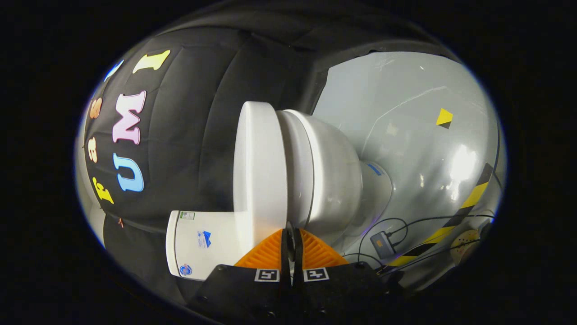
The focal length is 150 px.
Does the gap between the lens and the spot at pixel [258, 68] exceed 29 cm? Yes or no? yes
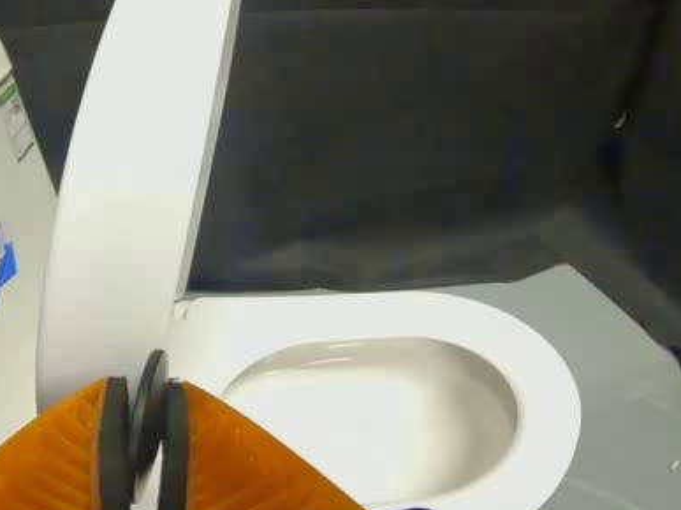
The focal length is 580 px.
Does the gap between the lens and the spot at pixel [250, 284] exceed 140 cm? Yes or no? no
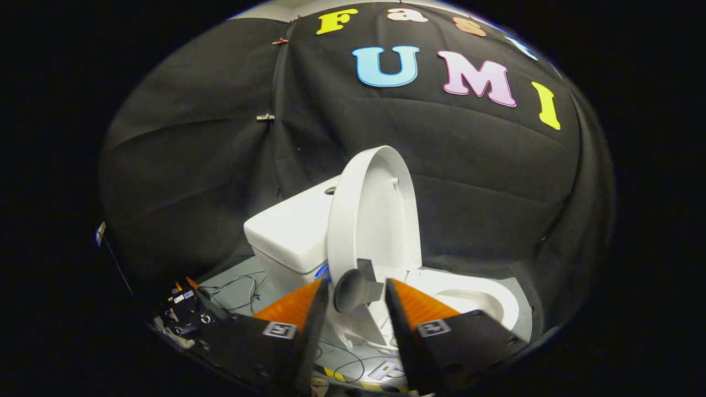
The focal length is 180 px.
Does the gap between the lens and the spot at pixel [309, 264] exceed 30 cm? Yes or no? no
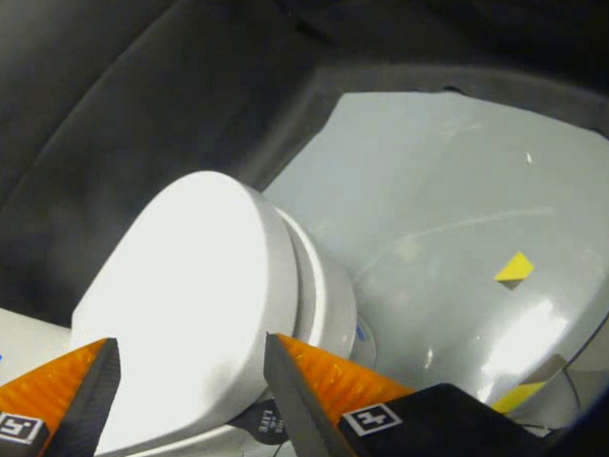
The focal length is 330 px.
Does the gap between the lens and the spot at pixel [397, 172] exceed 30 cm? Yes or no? yes
